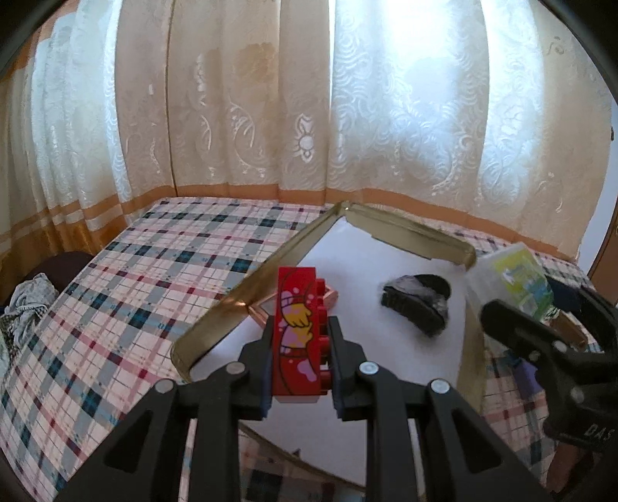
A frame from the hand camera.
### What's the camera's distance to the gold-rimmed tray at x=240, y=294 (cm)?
Around 18.0 cm

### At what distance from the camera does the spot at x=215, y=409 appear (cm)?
Around 5.7 cm

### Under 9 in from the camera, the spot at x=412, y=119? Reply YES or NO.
NO

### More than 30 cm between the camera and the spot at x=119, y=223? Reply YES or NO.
YES

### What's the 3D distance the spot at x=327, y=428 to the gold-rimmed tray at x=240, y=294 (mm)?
Around 120 mm

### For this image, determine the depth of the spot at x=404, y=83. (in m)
Around 0.276 m

